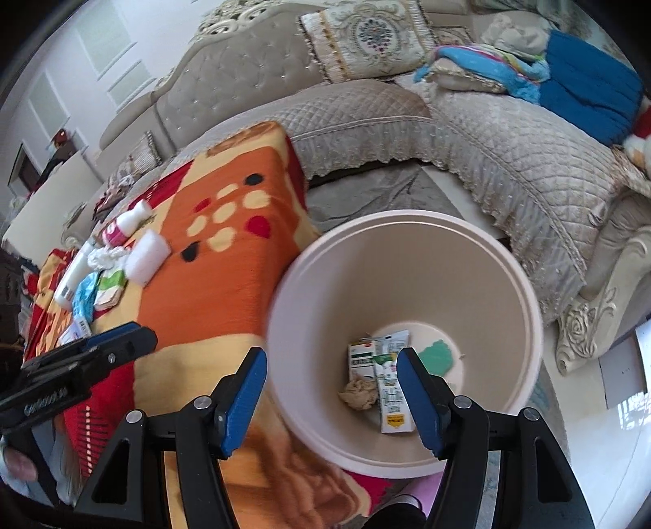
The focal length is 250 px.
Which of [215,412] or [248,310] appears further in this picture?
[248,310]

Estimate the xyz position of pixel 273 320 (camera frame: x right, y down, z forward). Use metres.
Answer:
(-0.053, 0.030, 0.240)

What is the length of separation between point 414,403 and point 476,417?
2.7 centimetres

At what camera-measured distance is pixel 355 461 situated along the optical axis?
0.155m

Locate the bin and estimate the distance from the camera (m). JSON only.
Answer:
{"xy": [525, 309], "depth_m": 0.174}

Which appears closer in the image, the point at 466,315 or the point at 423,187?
the point at 466,315

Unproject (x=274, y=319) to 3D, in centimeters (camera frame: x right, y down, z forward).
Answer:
(-5.2, 3.0, 24.0)

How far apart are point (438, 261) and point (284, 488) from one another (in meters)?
0.284

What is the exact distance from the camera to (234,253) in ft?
0.683

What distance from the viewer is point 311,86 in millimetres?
1081

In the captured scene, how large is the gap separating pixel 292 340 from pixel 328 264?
97 mm

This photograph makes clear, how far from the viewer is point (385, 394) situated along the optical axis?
32.7 centimetres

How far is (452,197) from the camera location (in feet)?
2.748

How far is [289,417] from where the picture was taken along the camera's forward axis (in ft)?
0.618

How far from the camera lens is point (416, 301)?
386 mm

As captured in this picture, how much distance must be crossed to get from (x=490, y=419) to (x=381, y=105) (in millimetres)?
1063

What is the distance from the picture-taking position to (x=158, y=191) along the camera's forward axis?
44.3 centimetres

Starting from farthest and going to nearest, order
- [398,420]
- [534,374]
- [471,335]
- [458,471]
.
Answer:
[471,335]
[398,420]
[534,374]
[458,471]
